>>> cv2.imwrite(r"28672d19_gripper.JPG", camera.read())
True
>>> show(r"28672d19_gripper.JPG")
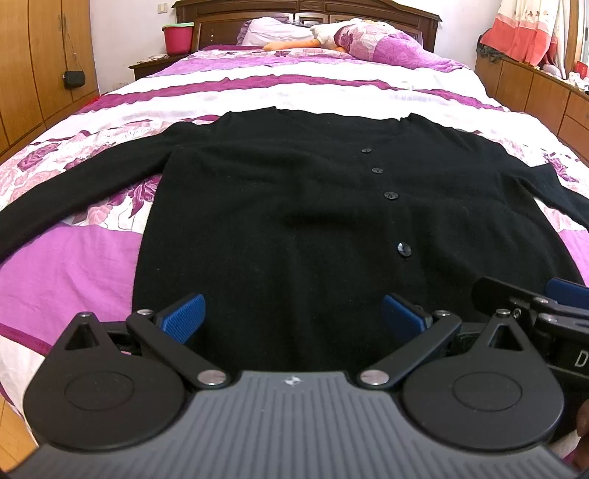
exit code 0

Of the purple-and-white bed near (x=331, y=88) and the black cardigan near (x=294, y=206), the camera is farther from the purple-and-white bed.
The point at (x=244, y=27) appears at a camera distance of 158.7 centimeters.
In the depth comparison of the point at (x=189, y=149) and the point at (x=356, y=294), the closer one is the point at (x=356, y=294).
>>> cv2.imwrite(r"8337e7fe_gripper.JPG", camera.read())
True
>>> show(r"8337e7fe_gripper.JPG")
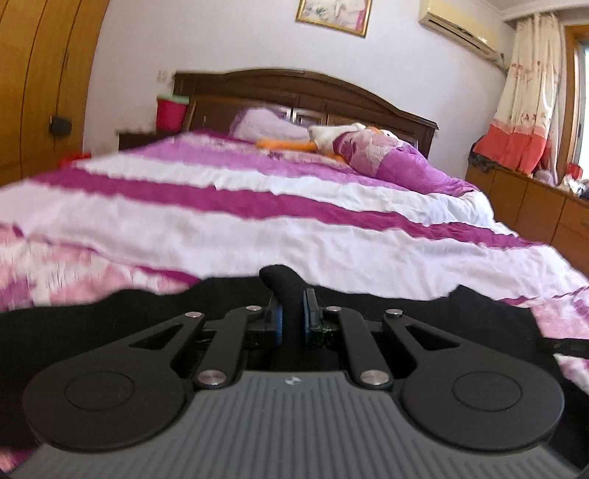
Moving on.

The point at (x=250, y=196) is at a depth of 58.0 centimeters.
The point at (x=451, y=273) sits 37.3 centimeters from the camera.
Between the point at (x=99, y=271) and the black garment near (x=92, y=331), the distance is 9.8 centimeters.
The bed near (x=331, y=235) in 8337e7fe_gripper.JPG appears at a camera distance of 41.0 centimeters.
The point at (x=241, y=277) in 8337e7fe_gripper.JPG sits 27.6 centimeters from the camera.
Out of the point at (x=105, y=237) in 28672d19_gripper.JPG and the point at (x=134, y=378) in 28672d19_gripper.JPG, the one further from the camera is the point at (x=105, y=237) in 28672d19_gripper.JPG.
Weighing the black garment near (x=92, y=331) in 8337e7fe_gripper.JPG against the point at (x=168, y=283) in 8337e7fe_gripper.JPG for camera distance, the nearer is the black garment near (x=92, y=331) in 8337e7fe_gripper.JPG.
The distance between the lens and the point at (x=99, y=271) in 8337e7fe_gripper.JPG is 23.2 centimeters.
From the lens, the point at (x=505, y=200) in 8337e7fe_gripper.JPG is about 164.1 centimeters away.
